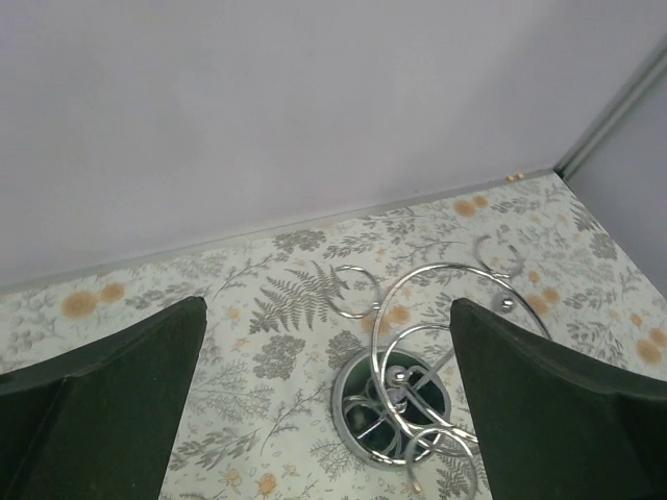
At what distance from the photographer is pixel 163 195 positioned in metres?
0.49

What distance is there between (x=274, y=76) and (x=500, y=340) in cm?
39.0

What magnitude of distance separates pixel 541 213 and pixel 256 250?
52.2cm

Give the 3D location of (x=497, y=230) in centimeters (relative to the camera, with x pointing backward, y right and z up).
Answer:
(-70.3, 28.1, 4.3)

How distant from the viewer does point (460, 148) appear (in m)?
0.66

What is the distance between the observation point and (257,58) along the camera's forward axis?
15.54 inches

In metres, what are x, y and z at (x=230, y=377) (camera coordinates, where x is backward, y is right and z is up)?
(-0.495, -0.129, -0.150)

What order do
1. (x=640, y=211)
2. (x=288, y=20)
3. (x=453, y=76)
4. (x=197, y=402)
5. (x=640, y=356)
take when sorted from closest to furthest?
(x=288, y=20) → (x=197, y=402) → (x=453, y=76) → (x=640, y=356) → (x=640, y=211)

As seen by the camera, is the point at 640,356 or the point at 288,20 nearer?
the point at 288,20

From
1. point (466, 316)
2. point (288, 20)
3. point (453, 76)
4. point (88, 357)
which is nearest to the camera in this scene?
point (88, 357)

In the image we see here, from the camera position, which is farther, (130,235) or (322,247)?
(322,247)

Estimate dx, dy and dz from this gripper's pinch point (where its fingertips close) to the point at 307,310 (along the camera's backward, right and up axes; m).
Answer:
(-0.412, -0.035, -0.058)

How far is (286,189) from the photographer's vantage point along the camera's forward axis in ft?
1.89

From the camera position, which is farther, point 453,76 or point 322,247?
point 322,247

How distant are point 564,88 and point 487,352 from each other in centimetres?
67.3

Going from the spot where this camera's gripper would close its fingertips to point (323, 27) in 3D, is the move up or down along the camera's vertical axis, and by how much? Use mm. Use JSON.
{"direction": "up", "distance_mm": 242}

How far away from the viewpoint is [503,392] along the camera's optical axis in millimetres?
104

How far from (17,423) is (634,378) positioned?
0.358ft

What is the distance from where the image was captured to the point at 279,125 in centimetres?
47.5

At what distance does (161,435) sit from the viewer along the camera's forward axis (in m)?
0.11

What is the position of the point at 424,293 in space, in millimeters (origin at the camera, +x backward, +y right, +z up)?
(-607, 132, -57)

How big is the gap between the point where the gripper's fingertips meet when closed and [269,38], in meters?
0.33

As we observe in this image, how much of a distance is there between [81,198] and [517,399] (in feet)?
1.62

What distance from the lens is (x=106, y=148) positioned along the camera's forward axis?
1.352ft

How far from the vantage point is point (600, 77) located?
646mm

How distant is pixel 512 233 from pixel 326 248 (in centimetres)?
33.2

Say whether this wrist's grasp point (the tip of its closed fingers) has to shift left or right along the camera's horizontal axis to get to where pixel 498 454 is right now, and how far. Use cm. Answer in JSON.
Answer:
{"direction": "right", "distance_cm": 4.7}
